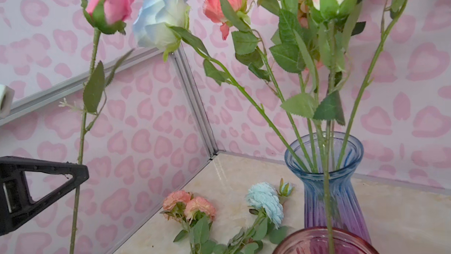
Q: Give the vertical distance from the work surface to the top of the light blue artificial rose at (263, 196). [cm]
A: About 6.9 cm
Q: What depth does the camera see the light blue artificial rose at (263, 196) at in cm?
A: About 53.0 cm
